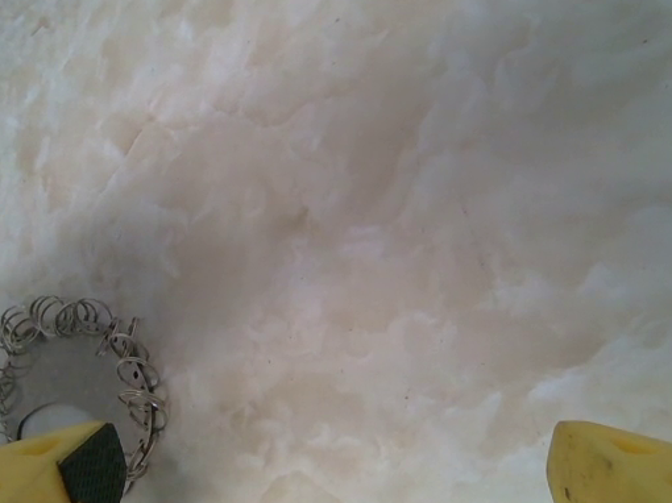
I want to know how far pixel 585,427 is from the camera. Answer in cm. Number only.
8.5
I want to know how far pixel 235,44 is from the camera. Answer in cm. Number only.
25.7
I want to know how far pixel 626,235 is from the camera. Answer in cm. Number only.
14.8
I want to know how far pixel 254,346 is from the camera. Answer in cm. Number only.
22.6
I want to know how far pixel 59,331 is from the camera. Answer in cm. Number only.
32.1
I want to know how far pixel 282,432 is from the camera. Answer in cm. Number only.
21.2
